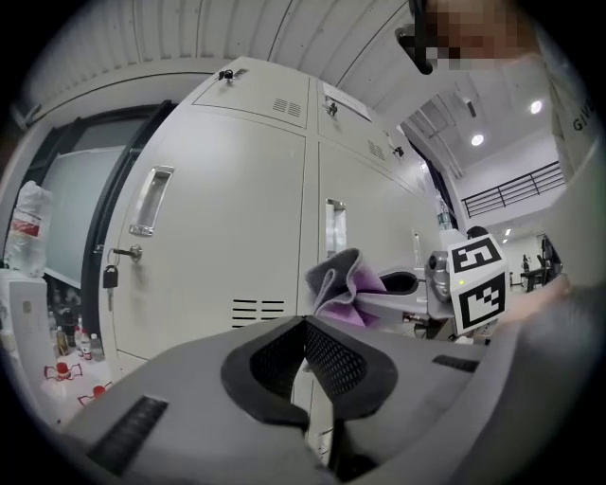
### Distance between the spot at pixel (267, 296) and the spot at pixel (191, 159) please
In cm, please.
I get 23.7 centimetres.

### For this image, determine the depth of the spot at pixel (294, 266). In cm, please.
Maybe 20.2 centimetres.

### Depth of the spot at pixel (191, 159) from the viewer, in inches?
Roughly 6.7 inches.

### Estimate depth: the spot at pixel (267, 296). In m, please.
The camera is 0.179 metres from the spot at pixel (267, 296).

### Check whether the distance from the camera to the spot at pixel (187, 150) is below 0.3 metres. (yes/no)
Yes

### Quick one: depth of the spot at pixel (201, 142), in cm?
It's about 18.0 centimetres away.

